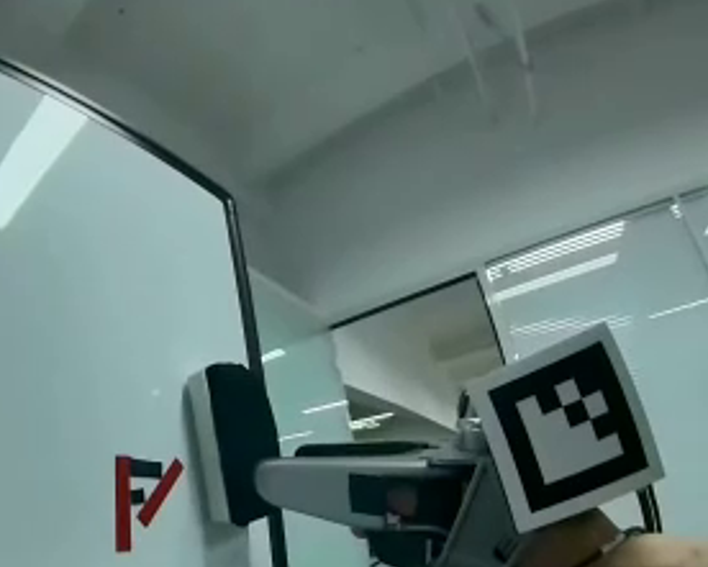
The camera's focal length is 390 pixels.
Which has the larger depth value, point (183, 91) or point (257, 119)? Answer: point (257, 119)
Which has the larger depth value, point (132, 109) or point (493, 514)? Answer: point (132, 109)
Which has the larger depth value, point (147, 119) or point (439, 93)? Answer: point (439, 93)
Estimate how far from the lens point (355, 119) is. Answer: 2.81 meters
Work out how far point (439, 93) is from point (493, 514). Answer: 2.93 meters
What's the straight distance from point (147, 119) over to point (183, 91)? Answer: 0.29 meters
